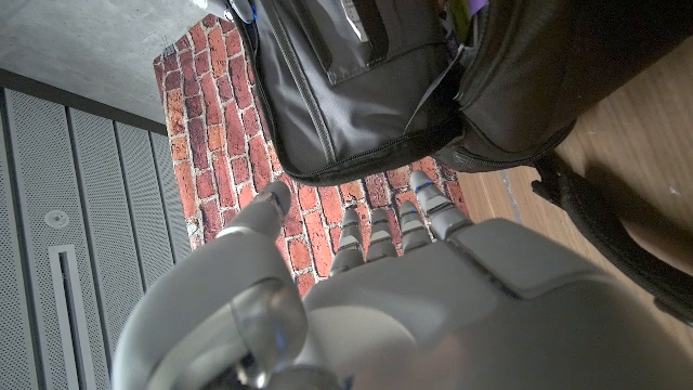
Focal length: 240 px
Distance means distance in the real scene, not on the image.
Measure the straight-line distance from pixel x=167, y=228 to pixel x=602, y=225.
71.2 in.
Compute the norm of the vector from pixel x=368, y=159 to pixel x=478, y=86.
3.8 in.
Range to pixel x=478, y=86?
5.0 in.
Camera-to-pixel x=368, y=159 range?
8.2 in.
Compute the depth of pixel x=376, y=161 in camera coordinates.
8.1 in.
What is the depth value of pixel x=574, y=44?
3.8 in.
